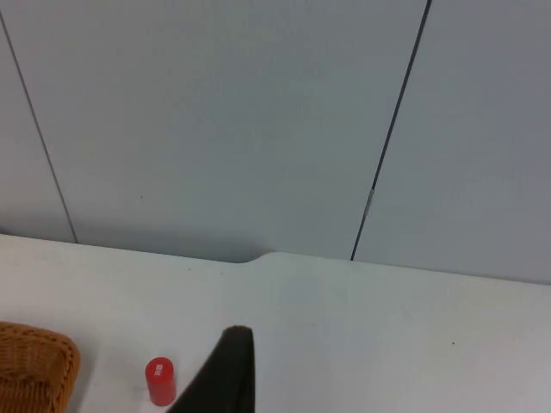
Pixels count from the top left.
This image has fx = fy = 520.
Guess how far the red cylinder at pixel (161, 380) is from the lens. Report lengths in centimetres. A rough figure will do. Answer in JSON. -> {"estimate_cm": 55}
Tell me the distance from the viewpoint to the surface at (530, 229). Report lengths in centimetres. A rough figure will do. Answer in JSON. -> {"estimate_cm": 66}
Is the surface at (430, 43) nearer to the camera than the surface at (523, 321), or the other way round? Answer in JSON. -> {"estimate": "surface at (430, 43)"}
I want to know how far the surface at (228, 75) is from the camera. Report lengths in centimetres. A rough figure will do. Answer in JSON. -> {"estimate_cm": 54}
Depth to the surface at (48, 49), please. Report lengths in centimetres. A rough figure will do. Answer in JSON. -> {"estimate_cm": 54}
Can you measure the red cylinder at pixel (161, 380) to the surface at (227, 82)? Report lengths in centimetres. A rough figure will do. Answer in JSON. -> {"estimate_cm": 32}
